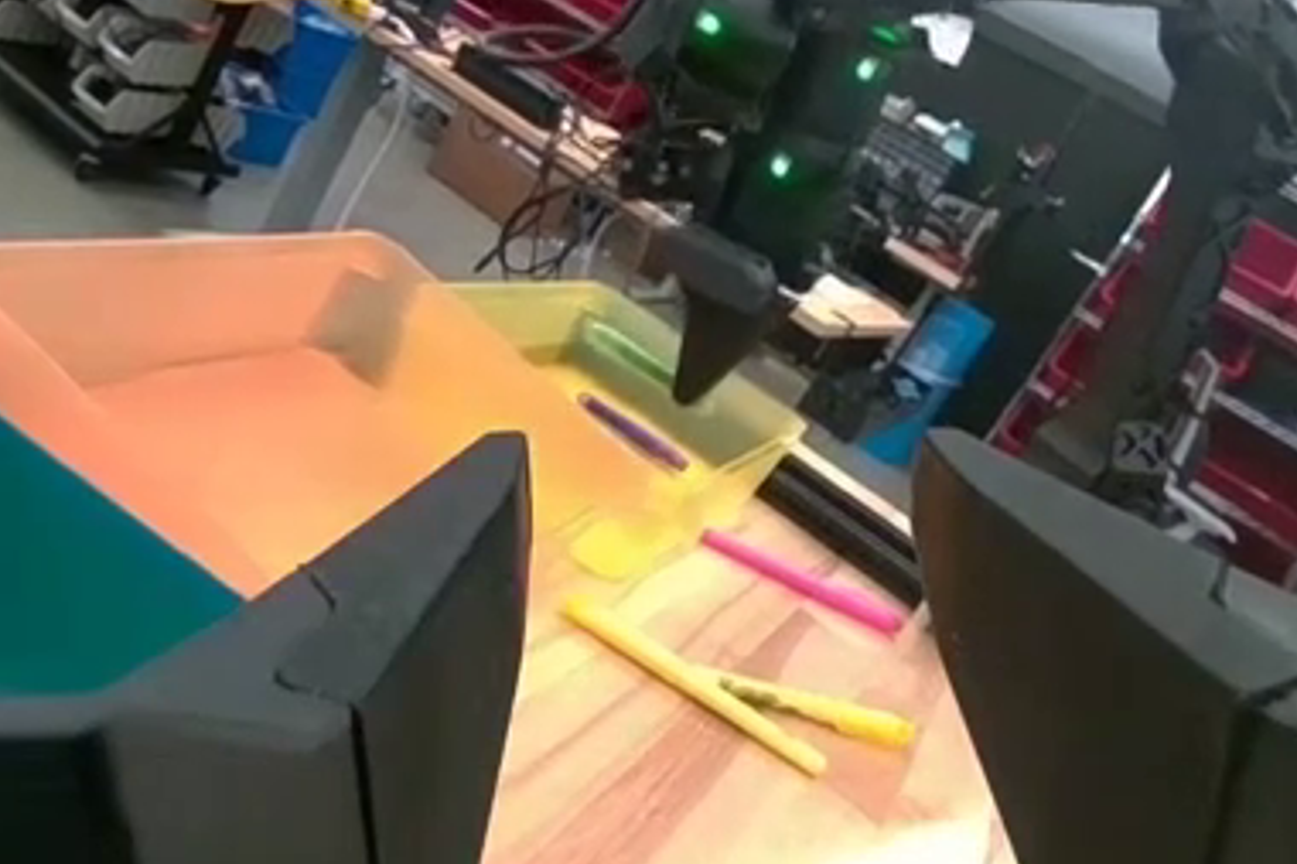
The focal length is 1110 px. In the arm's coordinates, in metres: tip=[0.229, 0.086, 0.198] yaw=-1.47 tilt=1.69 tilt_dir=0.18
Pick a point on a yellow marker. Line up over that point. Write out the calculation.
Yellow marker: pixel (588, 616)
Where the gripper would land: below the image
Gap right in the image ≈ 0.080 m
Gap up in the image ≈ 0.360 m
Image right, in the arm's axes = (cos(yaw), sin(yaw)) = (cos(-1.47), sin(-1.47)) = (0.101, -0.995)
Image up, in the arm's axes = (-sin(yaw), cos(yaw)) = (0.995, 0.101)
Move = gap right × image right + gap up × image up = 0.080 × (0.101, -0.995) + 0.360 × (0.995, 0.101) = (0.366, -0.043) m
New position = tip + move = (0.229, 0.086) + (0.366, -0.043) = (0.595, 0.043) m
Distance to move = √(0.366² + (-0.043)²) = 0.369 m
Lined up to begin with (within 0.02 m)? 0.369 ≥ 0.02, so no
